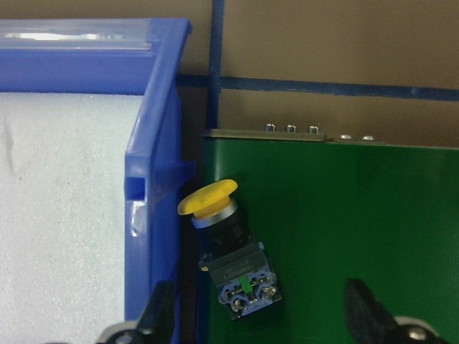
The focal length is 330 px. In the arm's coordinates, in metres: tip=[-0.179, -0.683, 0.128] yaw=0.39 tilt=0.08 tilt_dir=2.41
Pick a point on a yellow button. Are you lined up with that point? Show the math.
Yellow button: at (206, 202)
Spot straight below the gripper: (254, 260)
Error right in the image ≈ -0.030 m
Error up in the image ≈ 0.038 m
Image right, in the arm's axes = (cos(yaw), sin(yaw)) = (cos(0.39), sin(0.39)) = (0.925, 0.380)
Image up, in the arm's axes = (-sin(yaw), cos(yaw)) = (-0.380, 0.925)
Move = error right × image right + error up × image up = -0.030 × (0.925, 0.380) + 0.038 × (-0.380, 0.925) = (-0.042, 0.024) m
New position = tip + move = (-0.179, -0.683) + (-0.042, 0.024) = (-0.221, -0.659) m
Length of the move = √((-0.042)² + 0.024²) = 0.048 m
Lined up (within 0.02 m)? 0.048 ≥ 0.02, so no
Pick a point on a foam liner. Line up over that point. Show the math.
Foam liner: at (64, 141)
Spot straight below the gripper: (254, 260)
Error right in the image ≈ -0.146 m
Error up in the image ≈ 0.082 m
Image right, in the arm's axes = (cos(yaw), sin(yaw)) = (cos(0.39), sin(0.39)) = (0.925, 0.380)
Image up, in the arm's axes = (-sin(yaw), cos(yaw)) = (-0.380, 0.925)
Move = error right × image right + error up × image up = -0.146 × (0.925, 0.380) + 0.082 × (-0.380, 0.925) = (-0.166, 0.020) m
New position = tip + move = (-0.179, -0.683) + (-0.166, 0.020) = (-0.345, -0.663) m
Length of the move = √((-0.166)² + 0.020²) = 0.167 m
Lined up before moving (within 0.02 m)? 0.167 ≥ 0.02, so no
